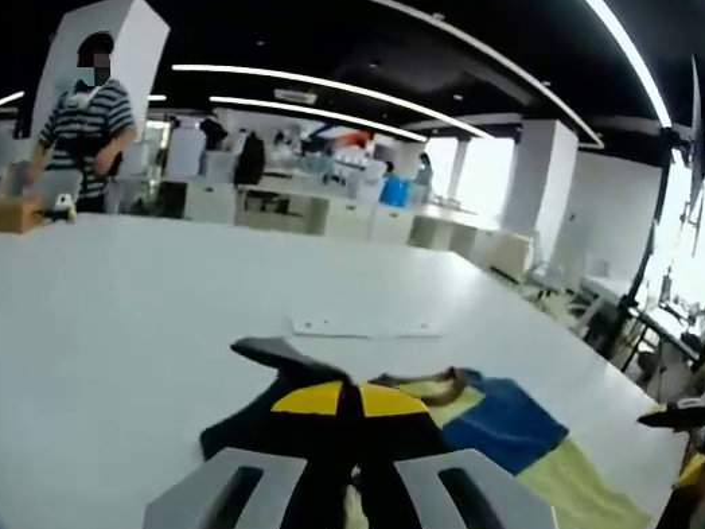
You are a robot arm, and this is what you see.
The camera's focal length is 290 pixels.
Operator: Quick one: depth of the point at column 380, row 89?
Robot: Approximately 13.8 ft.
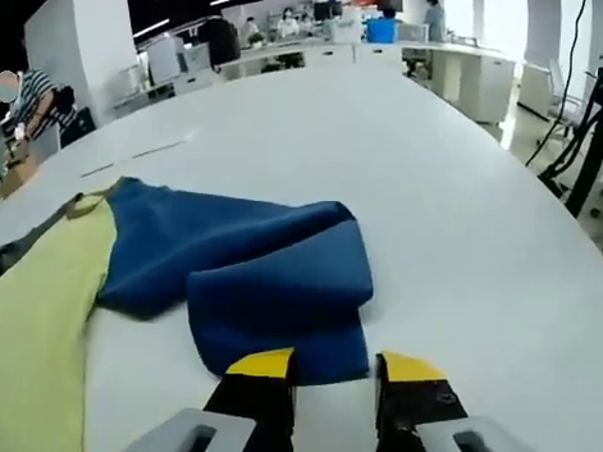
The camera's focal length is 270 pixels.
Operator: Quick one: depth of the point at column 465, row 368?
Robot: Approximately 0.3 ft.
